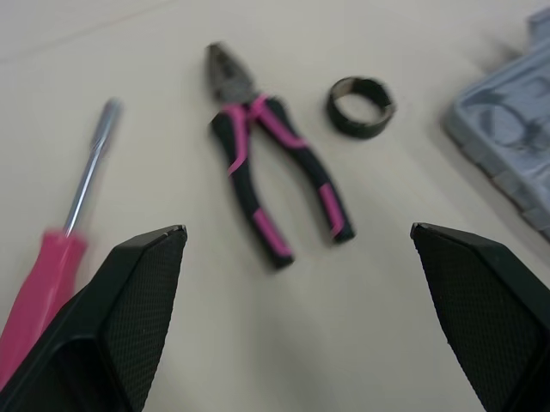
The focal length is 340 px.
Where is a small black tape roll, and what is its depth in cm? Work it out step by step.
Position in the image: (367, 87)
Endpoints: (330, 90), (387, 122)
Size in the image = √((387 − 330)² + (122 − 90)²) = 65 px
True size ≈ 4.1 cm
Distance from the camera = focal length × true size ÷ size in the image = 340 × 4.1 ÷ 65 = 21.4 cm
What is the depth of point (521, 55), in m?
0.252
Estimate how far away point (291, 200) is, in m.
0.195
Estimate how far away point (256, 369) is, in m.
0.158
